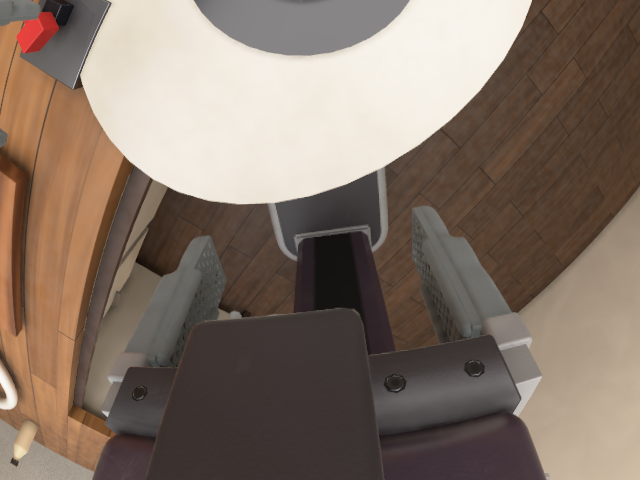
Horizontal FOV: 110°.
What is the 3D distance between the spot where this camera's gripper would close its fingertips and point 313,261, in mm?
866

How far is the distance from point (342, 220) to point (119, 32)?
94.9 cm

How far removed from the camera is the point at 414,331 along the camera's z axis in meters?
1.81

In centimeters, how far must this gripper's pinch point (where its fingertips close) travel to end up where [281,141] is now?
17.5

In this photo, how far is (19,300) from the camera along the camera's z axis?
433 millimetres

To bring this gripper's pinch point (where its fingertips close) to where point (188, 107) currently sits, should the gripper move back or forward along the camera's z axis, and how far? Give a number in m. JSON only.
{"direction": "forward", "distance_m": 0.122}

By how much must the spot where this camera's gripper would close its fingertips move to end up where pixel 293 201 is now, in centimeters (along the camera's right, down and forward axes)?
(-8.4, -13.0, 93.5)

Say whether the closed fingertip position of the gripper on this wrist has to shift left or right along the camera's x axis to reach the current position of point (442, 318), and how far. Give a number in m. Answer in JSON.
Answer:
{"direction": "right", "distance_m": 0.048}

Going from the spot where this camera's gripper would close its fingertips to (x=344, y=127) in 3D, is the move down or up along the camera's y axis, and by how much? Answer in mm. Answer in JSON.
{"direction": "up", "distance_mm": 107}

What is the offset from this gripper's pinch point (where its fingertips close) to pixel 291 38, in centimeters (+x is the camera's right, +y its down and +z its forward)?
(-2.1, -17.4, 8.9)

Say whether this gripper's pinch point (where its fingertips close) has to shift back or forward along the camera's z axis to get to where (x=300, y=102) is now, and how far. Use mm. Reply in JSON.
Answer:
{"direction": "forward", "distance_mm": 124}

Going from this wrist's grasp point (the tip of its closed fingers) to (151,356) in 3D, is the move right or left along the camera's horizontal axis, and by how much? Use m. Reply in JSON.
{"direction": "left", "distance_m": 0.050}

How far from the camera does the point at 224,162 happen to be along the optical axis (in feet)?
1.02

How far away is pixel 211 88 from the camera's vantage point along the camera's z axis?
272 millimetres

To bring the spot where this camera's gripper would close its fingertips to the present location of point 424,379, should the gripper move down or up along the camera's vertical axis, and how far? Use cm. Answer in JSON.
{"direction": "down", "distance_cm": 2.6}

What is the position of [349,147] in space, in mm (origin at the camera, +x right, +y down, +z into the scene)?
(28, -87, 306)

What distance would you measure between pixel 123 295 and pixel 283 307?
2.609ft

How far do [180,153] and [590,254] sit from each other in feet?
6.80

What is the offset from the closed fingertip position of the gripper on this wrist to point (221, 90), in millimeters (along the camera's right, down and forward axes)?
(-86, -139, 115)

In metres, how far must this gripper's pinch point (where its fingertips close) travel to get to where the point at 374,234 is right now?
1.03
